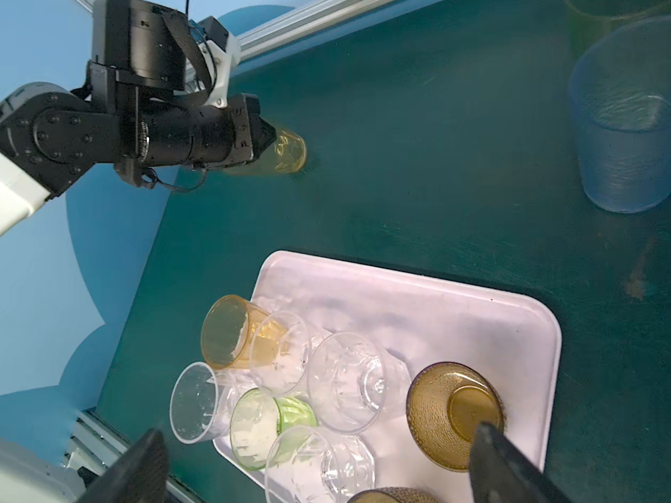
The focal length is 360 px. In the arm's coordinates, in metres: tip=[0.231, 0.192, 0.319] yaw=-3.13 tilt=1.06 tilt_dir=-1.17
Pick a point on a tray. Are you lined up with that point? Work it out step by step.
Tray: at (433, 320)
Spot straight below the gripper: (502, 437)
Offset right in the picture ≈ -0.044 m
Offset up in the picture ≈ 0.107 m
Picture right, in the arm's axes = (cos(yaw), sin(yaw)) = (cos(-3.13), sin(-3.13)) = (-1.000, -0.012)
Picture up, in the arm's axes = (-sin(yaw), cos(yaw)) = (0.012, -1.000)
Move = offset right × picture right + offset up × picture up = -0.044 × (-1.000, -0.012) + 0.107 × (0.012, -1.000) = (0.045, -0.106) m
Goal = tip + move = (0.231, 0.192) + (0.045, -0.106) = (0.276, 0.086) m
Distance to move = √(0.045² + (-0.106)²) = 0.115 m
Lined up (within 0.02 m)? 0.115 ≥ 0.02, so no
